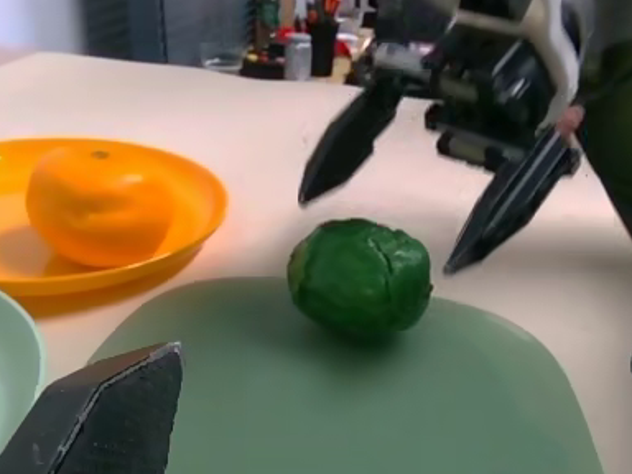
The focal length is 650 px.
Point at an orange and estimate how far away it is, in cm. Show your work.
Position in the image: (99, 203)
Endpoints: (27, 207), (173, 207)
Span in the image = 173 − 27 = 146 px
True span ≈ 6.9 cm
Depth = focal length × true span ÷ span in the image = 650 × 6.9 ÷ 146 = 30.7 cm
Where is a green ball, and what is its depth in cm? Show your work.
Position in the image: (359, 274)
Endpoints: (292, 256), (428, 301)
Span in the image = √((428 − 292)² + (301 − 256)²) = 143 px
True span ≈ 6.2 cm
Depth = focal length × true span ÷ span in the image = 650 × 6.2 ÷ 143 = 28.2 cm
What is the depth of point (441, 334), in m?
0.311
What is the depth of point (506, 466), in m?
0.242
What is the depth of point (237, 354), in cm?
28.3
